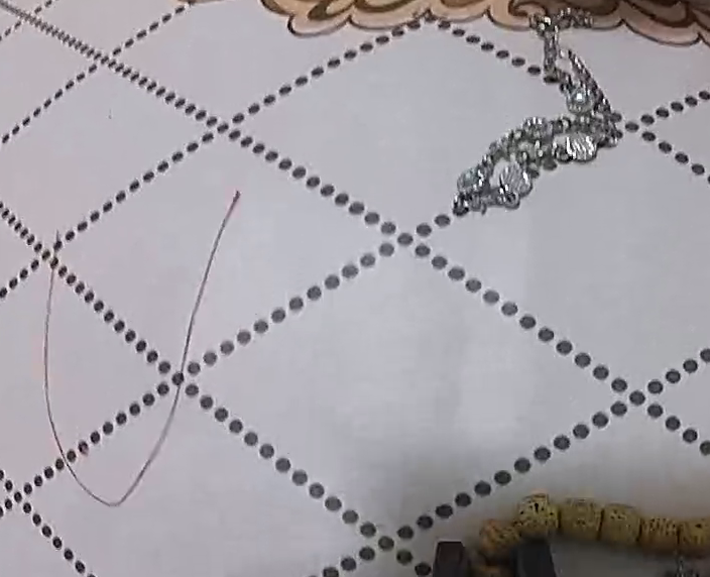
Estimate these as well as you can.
Prompt: the depth at point x=13, y=418?
Response: 15.7 centimeters

Prompt: Is point x=94, y=378 or point x=475, y=484 the nearer one?
Response: Point x=475, y=484

Prompt: what depth is point x=302, y=74 at
Response: 16.6 centimeters

Prompt: I wonder if point x=422, y=23 is further away from the camera than point x=504, y=345. (yes/no)
Response: Yes

Prompt: What's the z-distance of point x=28, y=240 from the camera?
Response: 17.3 centimeters

Prompt: Report the point-to-point distance between point x=28, y=240 and point x=504, y=345.
Response: 14.4 centimeters

